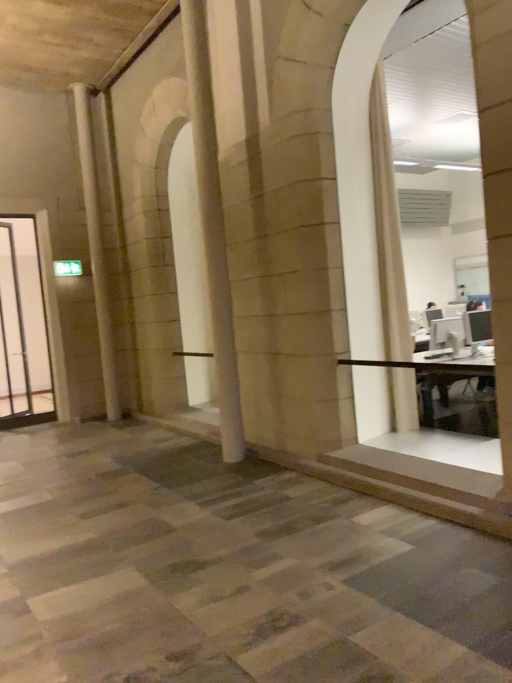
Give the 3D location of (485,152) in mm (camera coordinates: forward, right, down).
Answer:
(3498, 1418, -1119)

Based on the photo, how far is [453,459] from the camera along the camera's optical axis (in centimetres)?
435

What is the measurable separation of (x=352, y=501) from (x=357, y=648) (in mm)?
1776

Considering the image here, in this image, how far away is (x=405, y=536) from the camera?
11.2 feet

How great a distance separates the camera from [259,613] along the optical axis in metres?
2.69

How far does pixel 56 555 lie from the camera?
357 cm

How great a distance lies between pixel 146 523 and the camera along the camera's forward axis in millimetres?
3982

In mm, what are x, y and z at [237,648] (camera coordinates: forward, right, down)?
(2432, -75, 1344)

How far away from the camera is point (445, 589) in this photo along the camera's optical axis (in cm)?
276

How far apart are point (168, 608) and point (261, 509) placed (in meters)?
1.35

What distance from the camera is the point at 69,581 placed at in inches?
126

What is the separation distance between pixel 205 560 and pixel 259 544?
1.17ft

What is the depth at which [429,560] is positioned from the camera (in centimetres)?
308

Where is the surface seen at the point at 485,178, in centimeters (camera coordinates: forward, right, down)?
(351, 142, -96)

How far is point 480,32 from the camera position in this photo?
3.41 m
